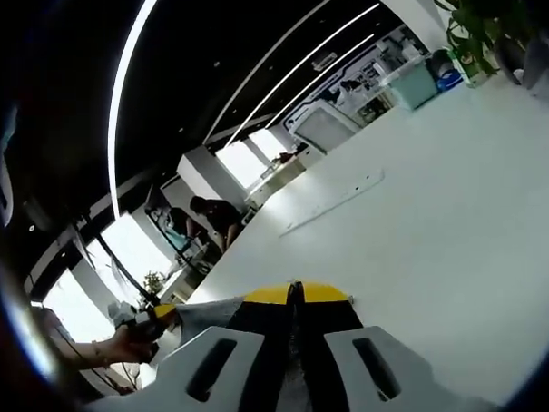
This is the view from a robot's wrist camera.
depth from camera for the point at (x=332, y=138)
About 1.1 m.
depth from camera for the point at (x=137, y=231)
About 3.6 m.
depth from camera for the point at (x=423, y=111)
About 0.4 m.
